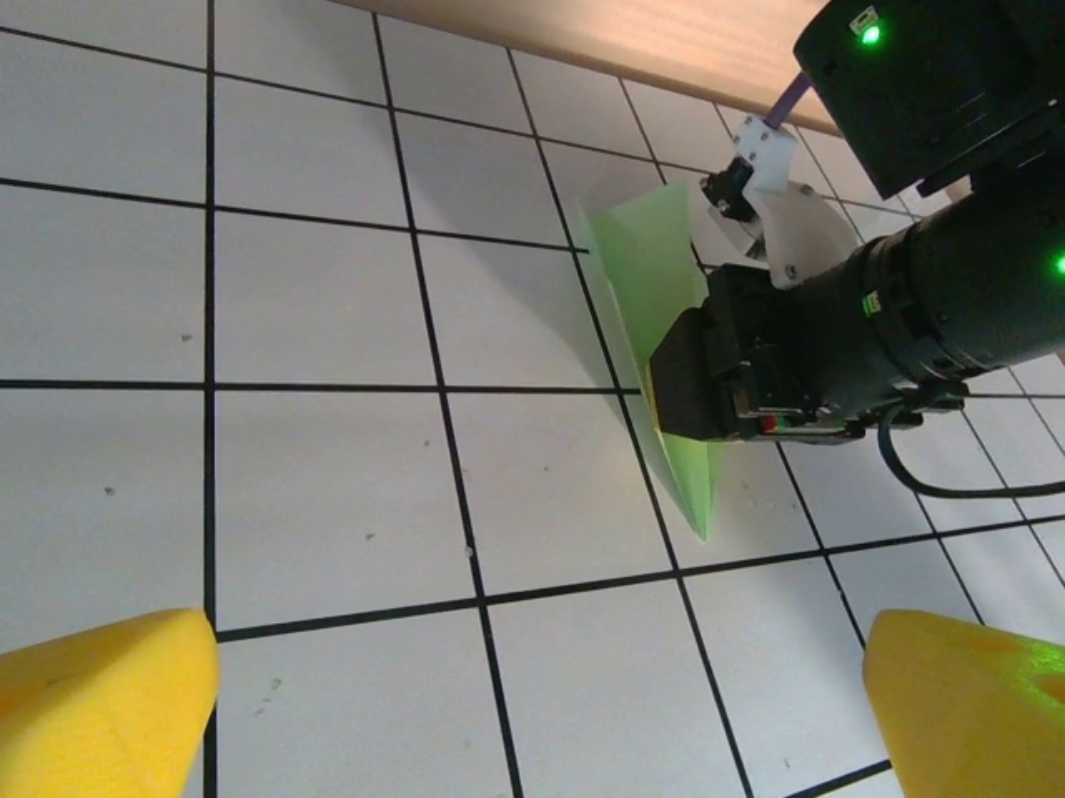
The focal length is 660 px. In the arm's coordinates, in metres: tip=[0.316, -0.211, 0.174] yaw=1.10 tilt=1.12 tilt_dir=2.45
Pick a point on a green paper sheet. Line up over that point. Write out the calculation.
Green paper sheet: at (641, 240)
Spot straight below the gripper: (333, 762)
Offset right in the picture ≈ 0.131 m
Offset up in the picture ≈ 0.284 m
Picture right, in the arm's axes = (cos(yaw), sin(yaw)) = (cos(1.10), sin(1.10)) = (0.454, 0.891)
Picture up, in the arm's axes = (-sin(yaw), cos(yaw)) = (-0.891, 0.454)
Move = offset right * picture right + offset up * picture up = 0.131 * (0.454, 0.891) + 0.284 * (-0.891, 0.454) = (-0.194, 0.246) m
New position = tip + move = (0.316, -0.211) + (-0.194, 0.246) = (0.122, 0.035) m
Length of the move = sqrt((-0.194)^2 + 0.246^2) = 0.313 m
Lined up before moving (within 0.02 m)? 0.313 >= 0.02, so no
